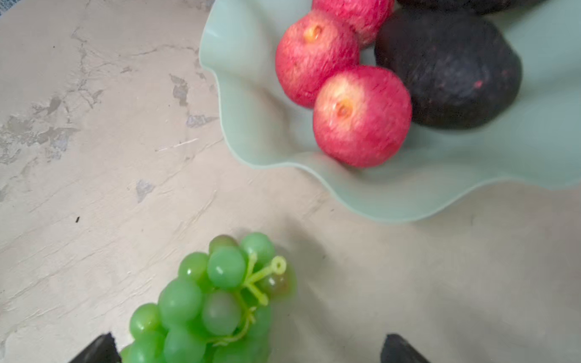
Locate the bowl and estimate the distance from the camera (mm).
<419, 201>, 142 millimeters
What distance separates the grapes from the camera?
approx. 118 millimeters
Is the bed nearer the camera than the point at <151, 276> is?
no bed in this image
